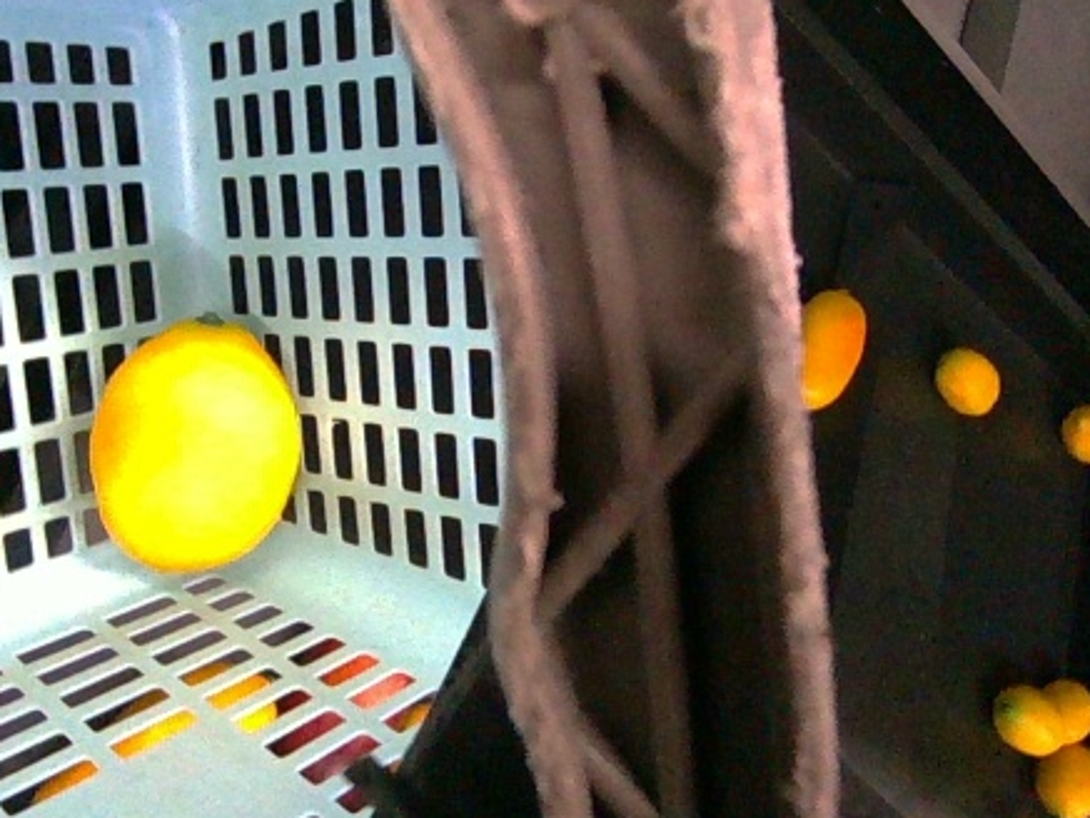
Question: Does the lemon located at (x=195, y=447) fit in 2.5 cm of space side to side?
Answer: No

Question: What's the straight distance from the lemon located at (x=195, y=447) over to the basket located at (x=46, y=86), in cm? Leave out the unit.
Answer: 12.4

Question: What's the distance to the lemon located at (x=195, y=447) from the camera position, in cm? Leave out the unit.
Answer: 29.9

